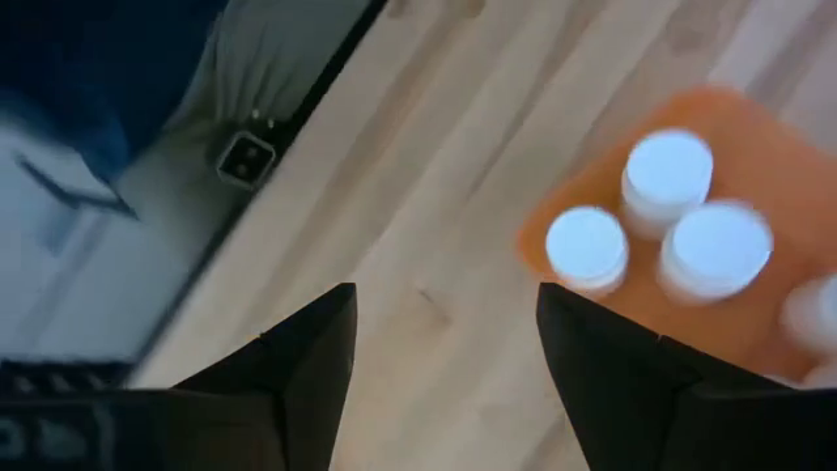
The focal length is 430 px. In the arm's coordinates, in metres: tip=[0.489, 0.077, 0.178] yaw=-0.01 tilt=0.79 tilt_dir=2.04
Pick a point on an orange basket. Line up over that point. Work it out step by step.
Orange basket: at (774, 172)
Going straight down, the gripper lands at: (553, 346)
Gap right in the picture ~ 0.132 m
Gap up in the picture ~ 0.093 m
Picture right, in the arm's axes = (cos(yaw), sin(yaw)) = (cos(-0.01), sin(-0.01)) = (1.000, -0.010)
Picture up, in the arm's axes = (-sin(yaw), cos(yaw)) = (0.010, 1.000)
Move = gap right * picture right + gap up * picture up = 0.132 * (1.000, -0.010) + 0.093 * (0.010, 1.000) = (0.133, 0.092) m
Target = tip + move = (0.489, 0.077) + (0.133, 0.092) = (0.622, 0.169) m
Length of the move = sqrt(0.133**2 + 0.092**2) = 0.162 m
Lined up to begin with (within 0.02 m)? 0.162 >= 0.02, so no
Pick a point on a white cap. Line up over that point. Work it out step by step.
White cap: at (585, 236)
Going straight down, the gripper lands at: (553, 346)
Gap right in the picture ~ 0.030 m
Gap up in the picture ~ 0.046 m
Picture right, in the arm's axes = (cos(yaw), sin(yaw)) = (cos(-0.01), sin(-0.01)) = (1.000, -0.010)
Picture up, in the arm's axes = (-sin(yaw), cos(yaw)) = (0.010, 1.000)
Move = gap right * picture right + gap up * picture up = 0.030 * (1.000, -0.010) + 0.046 * (0.010, 1.000) = (0.030, 0.046) m
Target = tip + move = (0.489, 0.077) + (0.030, 0.046) = (0.519, 0.123) m
Length of the move = sqrt(0.030**2 + 0.046**2) = 0.055 m
Lined up to begin with (within 0.02 m)? 0.055 >= 0.02, so no
